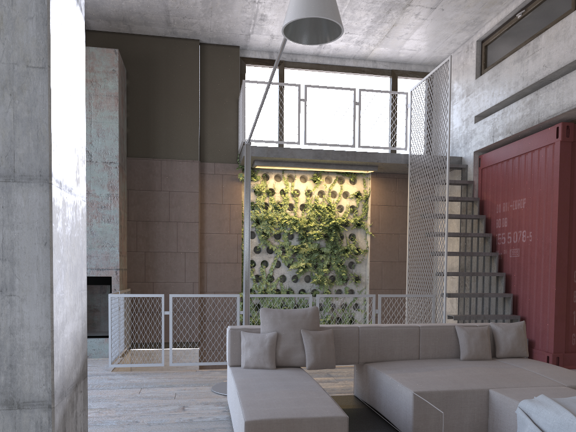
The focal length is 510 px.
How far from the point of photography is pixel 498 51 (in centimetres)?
809

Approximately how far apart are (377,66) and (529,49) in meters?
3.04

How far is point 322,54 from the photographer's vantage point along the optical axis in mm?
9474

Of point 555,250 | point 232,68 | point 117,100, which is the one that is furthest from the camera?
point 232,68

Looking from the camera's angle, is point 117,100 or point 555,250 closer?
point 555,250

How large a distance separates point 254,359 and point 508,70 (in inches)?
227

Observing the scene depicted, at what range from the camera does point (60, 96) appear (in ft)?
5.98

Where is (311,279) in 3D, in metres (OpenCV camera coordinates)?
(0.43, 1.14, 9.12)

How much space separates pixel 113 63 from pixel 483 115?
5.73 metres

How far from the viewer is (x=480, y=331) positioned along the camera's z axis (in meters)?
4.89

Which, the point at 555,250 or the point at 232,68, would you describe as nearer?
the point at 555,250

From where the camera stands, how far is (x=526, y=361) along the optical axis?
4.64 meters

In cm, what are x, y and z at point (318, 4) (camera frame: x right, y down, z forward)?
(21, -141, 370)

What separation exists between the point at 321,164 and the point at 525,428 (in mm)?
5930

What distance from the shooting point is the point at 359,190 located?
30.9 ft

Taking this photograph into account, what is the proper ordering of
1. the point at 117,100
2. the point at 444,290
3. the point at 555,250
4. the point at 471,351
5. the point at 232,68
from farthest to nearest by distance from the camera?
the point at 232,68 → the point at 117,100 → the point at 444,290 → the point at 555,250 → the point at 471,351

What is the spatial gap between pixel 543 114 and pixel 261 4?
4157 mm

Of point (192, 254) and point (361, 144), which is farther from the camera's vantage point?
point (361, 144)

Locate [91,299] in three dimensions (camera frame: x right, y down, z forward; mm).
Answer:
(-2954, 1244, 7585)

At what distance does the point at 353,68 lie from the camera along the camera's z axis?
965cm

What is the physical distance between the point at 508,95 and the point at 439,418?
543cm

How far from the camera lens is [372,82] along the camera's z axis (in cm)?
969

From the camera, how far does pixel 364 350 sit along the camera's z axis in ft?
15.6
